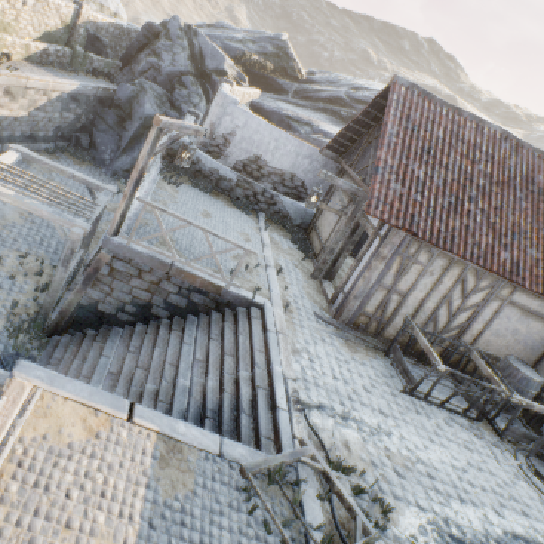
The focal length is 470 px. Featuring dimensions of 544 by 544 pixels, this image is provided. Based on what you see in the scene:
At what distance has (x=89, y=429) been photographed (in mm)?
6265

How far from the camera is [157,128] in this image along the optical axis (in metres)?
9.35

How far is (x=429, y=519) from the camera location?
27.4 ft

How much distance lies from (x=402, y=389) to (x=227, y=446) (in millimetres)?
5482

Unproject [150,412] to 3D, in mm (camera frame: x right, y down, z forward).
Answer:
(-1776, 1966, 7006)

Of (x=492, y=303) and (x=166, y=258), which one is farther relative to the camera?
(x=492, y=303)

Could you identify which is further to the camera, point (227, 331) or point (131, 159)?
point (131, 159)

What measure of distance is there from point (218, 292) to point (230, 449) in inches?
178

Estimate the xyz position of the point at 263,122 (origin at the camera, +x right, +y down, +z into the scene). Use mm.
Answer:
(-344, -5415, 16466)

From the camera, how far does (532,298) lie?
12.7m

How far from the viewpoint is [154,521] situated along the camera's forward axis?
5.80 m

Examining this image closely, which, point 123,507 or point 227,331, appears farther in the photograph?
point 227,331

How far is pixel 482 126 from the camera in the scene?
1333cm

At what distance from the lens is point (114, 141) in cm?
2235

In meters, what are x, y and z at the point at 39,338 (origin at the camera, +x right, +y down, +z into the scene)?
(-5.72, 1.59, 11.39)

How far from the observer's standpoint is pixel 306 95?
29.8 meters

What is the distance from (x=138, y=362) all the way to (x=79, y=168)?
14.2 m

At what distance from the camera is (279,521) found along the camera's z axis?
6.77 metres

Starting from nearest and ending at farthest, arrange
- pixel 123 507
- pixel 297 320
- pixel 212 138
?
pixel 123 507
pixel 297 320
pixel 212 138

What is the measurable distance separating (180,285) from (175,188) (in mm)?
5081

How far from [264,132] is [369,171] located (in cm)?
481

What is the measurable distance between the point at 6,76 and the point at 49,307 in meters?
10.9

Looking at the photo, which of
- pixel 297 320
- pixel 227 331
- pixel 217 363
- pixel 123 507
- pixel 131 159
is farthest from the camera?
pixel 131 159
